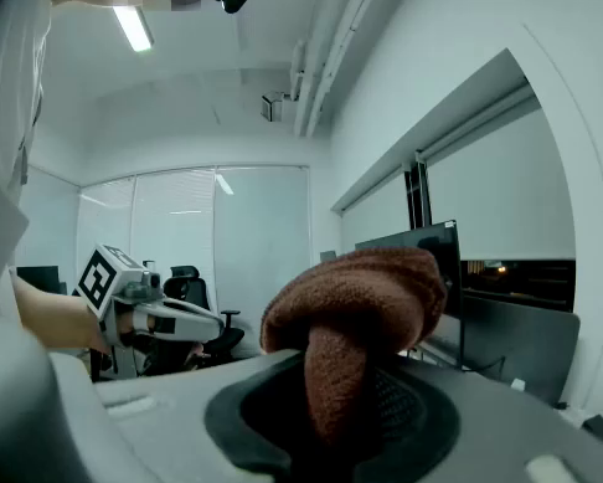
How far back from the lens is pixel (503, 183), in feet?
1.5 feet
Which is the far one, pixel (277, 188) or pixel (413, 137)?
pixel (277, 188)
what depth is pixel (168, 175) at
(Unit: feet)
7.2 feet
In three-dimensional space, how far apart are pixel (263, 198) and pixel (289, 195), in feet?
1.0 feet
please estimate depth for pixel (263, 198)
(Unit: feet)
7.5 feet
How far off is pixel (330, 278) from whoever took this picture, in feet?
0.3 feet
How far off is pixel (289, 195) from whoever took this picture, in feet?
7.6 feet
